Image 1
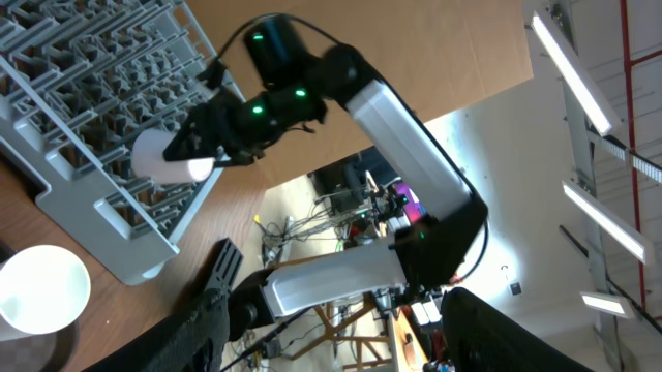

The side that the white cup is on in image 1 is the left.
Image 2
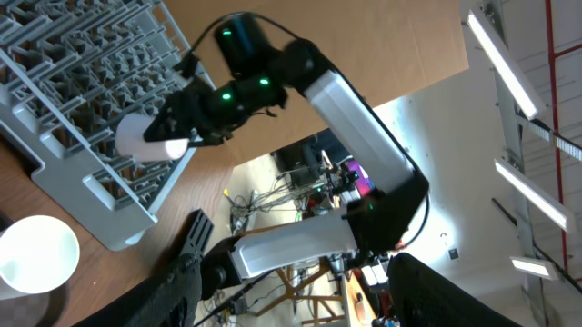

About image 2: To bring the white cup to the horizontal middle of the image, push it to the right.
